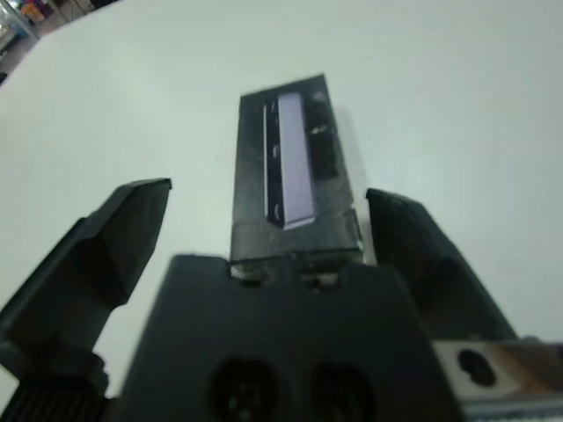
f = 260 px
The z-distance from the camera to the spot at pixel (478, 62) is 162 mm.
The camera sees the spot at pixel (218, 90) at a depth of 232 mm.
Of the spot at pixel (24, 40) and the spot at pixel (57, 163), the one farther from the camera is the spot at pixel (24, 40).
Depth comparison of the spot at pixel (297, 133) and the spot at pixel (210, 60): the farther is the spot at pixel (210, 60).
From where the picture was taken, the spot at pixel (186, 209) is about 166 mm away.
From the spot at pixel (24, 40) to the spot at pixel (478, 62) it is 5092 mm.
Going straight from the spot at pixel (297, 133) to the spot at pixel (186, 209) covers 84 mm.
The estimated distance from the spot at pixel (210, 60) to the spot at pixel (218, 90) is 59 mm.
